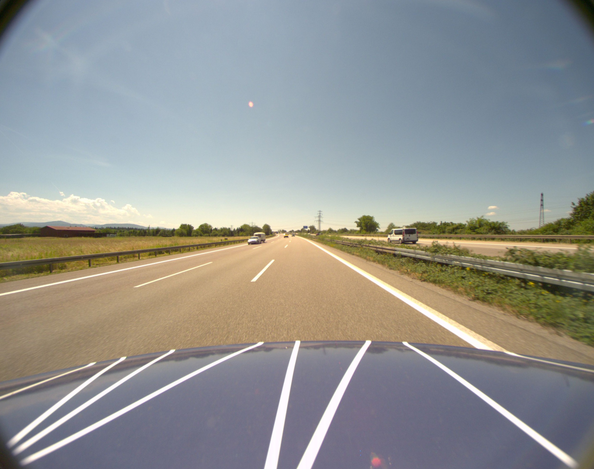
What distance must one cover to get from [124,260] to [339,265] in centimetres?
1627

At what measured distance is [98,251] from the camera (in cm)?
1637

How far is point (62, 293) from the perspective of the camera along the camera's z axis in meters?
7.01

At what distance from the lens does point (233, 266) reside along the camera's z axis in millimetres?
11515

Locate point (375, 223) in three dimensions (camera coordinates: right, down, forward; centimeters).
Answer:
(2717, -477, 7335)

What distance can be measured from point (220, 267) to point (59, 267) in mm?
10649

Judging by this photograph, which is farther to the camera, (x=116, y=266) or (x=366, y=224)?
(x=366, y=224)

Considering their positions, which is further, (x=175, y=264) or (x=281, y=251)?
(x=281, y=251)

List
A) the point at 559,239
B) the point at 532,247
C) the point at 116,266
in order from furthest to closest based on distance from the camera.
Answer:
the point at 559,239, the point at 532,247, the point at 116,266

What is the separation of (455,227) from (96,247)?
46.3m

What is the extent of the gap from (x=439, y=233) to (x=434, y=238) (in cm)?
1964

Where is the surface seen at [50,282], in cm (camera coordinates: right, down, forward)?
(-1070, 195, 903)

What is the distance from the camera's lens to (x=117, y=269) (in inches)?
473

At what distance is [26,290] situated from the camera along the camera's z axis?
749 cm

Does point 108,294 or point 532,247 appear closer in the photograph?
point 108,294

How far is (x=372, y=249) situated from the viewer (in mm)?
13613

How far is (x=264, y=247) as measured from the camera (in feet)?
85.7

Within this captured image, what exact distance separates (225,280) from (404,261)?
23.9 feet

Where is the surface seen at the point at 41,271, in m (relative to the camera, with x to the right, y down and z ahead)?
(-14.68, 1.96, 11.91)

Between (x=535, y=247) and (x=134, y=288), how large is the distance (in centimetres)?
2668

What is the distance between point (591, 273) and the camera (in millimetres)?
3557

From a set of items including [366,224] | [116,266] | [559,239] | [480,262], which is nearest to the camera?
[480,262]

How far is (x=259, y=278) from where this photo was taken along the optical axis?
27.1 feet
